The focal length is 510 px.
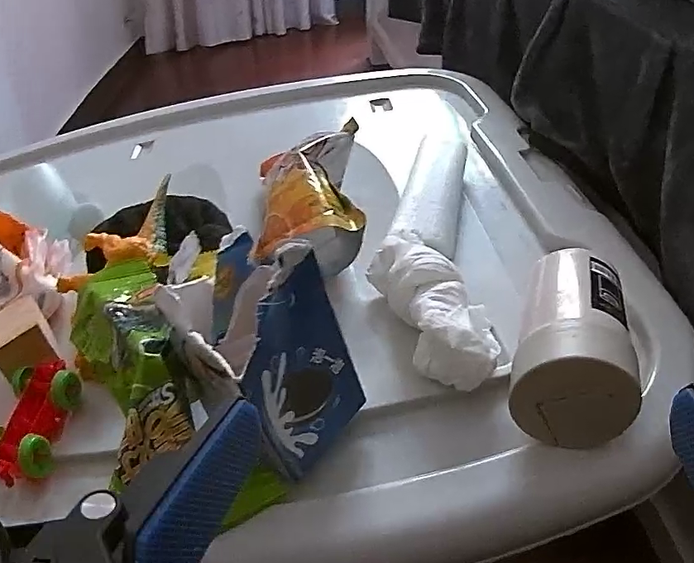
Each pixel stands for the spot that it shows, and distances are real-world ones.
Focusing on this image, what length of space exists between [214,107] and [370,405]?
37.6 cm

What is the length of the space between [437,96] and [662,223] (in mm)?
275

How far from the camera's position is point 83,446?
0.717ft

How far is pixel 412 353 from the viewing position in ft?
0.779

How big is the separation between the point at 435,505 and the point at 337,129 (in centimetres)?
33.1

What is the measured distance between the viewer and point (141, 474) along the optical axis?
0.083 m

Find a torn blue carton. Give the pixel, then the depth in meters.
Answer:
(300, 368), 0.174 meters

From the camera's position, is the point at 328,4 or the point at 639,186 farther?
the point at 328,4

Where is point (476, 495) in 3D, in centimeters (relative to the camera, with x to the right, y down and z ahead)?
(4.5, 8.1, 17.6)

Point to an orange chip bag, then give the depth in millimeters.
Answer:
[303,203], 267 millimeters

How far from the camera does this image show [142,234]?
274mm

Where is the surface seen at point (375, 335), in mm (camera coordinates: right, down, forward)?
(14, 26, 251)

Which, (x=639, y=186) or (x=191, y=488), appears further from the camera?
(x=639, y=186)

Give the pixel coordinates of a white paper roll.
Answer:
(432, 253)

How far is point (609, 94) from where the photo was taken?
0.298 m

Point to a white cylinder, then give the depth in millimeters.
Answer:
(573, 345), 160 millimeters

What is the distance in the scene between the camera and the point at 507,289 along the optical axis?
0.857 feet

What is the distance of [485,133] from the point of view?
0.377 meters

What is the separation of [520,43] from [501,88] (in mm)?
50

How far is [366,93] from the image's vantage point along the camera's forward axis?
48.0 centimetres

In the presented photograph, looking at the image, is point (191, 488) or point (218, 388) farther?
point (218, 388)
